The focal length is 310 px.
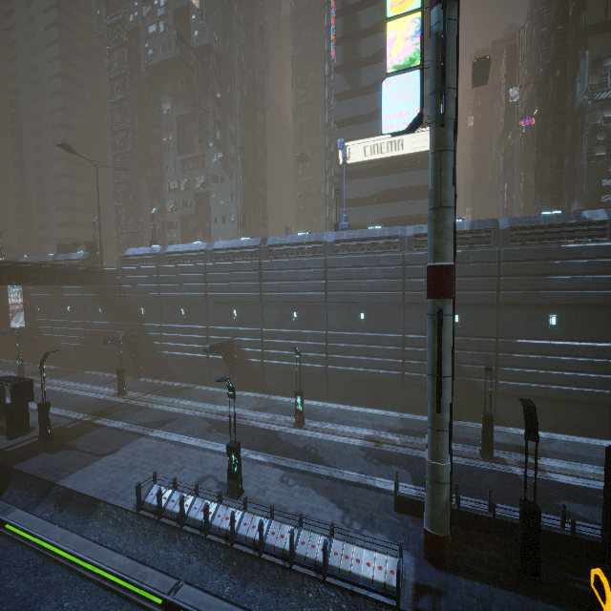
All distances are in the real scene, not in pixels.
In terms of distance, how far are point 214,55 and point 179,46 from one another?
180 inches

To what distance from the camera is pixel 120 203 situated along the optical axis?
48844 mm

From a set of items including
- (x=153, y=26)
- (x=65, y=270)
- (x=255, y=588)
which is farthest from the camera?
(x=153, y=26)

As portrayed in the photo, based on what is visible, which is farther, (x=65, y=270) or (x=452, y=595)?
(x=65, y=270)

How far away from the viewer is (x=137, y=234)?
48.2 meters

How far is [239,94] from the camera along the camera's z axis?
44.4 metres

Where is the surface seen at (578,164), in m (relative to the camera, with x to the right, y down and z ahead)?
(24.08, -12.44, 26.98)

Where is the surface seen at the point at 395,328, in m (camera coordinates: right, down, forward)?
(6.78, 1.76, 22.97)

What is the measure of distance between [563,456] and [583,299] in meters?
9.28

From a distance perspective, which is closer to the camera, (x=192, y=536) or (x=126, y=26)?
(x=192, y=536)

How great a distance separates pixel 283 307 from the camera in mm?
26391

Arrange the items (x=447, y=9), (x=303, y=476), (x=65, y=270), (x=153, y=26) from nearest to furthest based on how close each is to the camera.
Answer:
(x=447, y=9) < (x=303, y=476) < (x=65, y=270) < (x=153, y=26)

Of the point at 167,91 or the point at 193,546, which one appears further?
the point at 167,91

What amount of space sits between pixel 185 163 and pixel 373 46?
30664 millimetres

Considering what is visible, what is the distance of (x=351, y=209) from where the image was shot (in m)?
35.1

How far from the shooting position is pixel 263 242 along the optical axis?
90.2 feet

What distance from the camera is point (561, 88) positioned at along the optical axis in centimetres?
2820

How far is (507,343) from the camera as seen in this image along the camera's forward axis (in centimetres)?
2016

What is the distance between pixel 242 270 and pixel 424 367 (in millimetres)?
17085

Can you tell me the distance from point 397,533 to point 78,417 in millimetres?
23433

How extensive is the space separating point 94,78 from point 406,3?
7935 centimetres

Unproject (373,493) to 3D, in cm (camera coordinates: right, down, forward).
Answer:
(316, 869, 1416)

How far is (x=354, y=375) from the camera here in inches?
951
